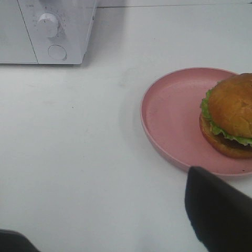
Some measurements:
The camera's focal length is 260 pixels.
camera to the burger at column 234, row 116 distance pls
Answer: 32.3 centimeters.
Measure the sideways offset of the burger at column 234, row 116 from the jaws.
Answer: Maybe 17.8 centimeters to the right.
